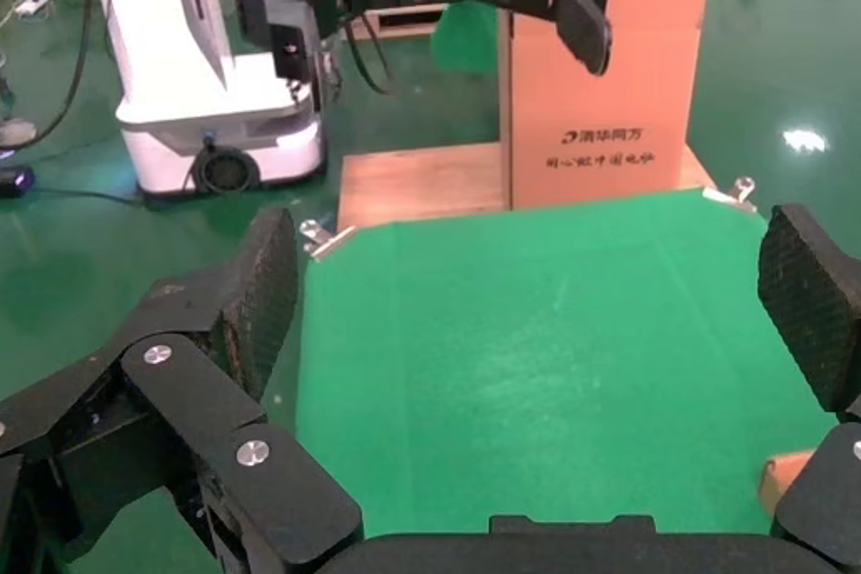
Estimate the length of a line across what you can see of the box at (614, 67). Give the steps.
Physical span: about 44.9 cm
Endpoints: (499, 67), (694, 67)
Apparent span = 694 - 499 = 195 px
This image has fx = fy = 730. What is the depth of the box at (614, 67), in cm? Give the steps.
Depth = focal length * physical span / apparent span = 730 * 44.9 / 195 = 168.1 cm
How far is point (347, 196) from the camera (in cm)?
239.1
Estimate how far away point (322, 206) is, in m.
2.415
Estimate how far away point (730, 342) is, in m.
0.783
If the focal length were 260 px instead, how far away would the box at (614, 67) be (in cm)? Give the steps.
Depth = focal length * physical span / apparent span = 260 * 44.9 / 195 = 59.9 cm
